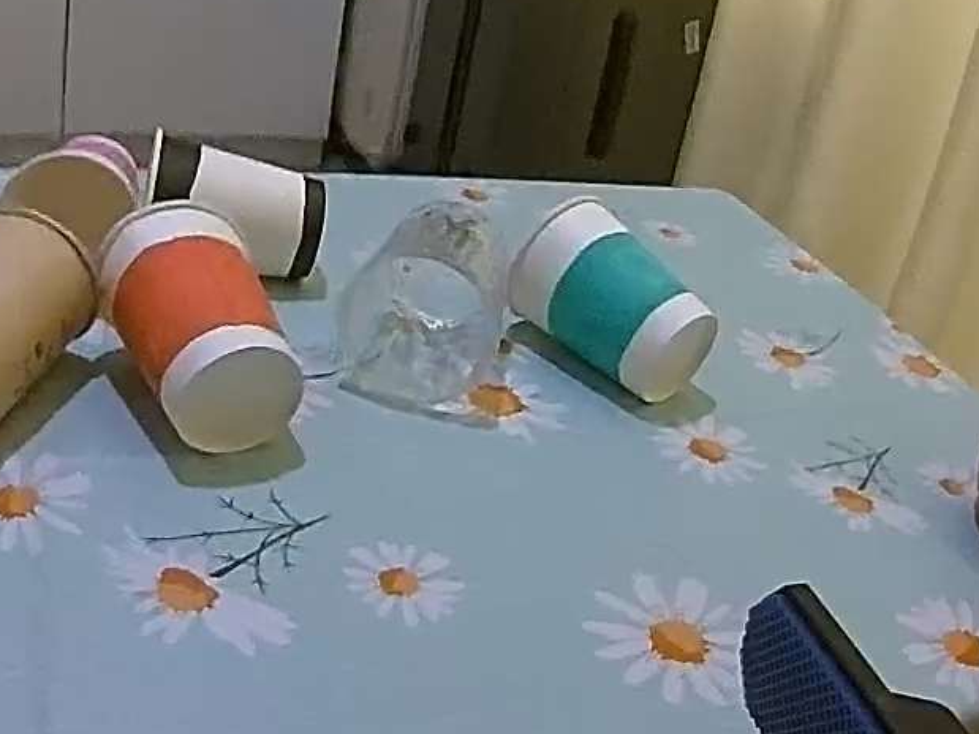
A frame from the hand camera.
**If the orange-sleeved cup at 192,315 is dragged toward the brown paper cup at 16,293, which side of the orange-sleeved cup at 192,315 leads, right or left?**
left

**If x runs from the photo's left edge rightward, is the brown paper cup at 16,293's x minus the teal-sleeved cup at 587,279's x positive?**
no

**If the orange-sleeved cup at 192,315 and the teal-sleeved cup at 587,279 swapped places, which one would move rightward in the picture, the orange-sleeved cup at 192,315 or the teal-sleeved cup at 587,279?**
the orange-sleeved cup

